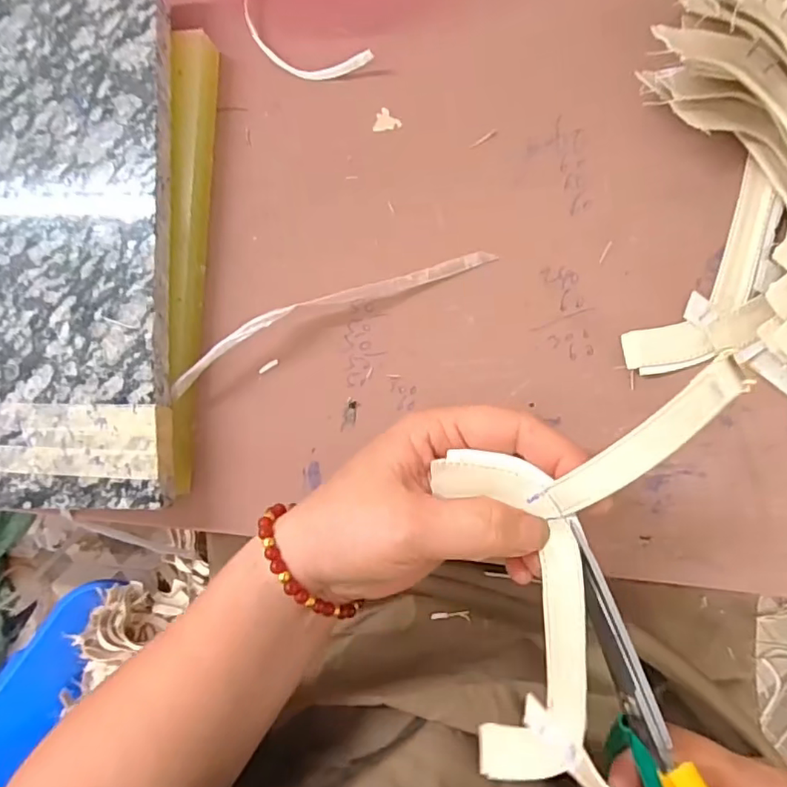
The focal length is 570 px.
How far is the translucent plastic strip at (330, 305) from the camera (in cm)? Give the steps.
Endpoints: (172, 386), (483, 251)
True size ≈ 18.1 cm
Size in the image = √((483 − 172)² + (386 − 251)²) = 339 px
Depth = focal length × true size / size in the image = 570 × 18.1 / 339 = 30.4 cm
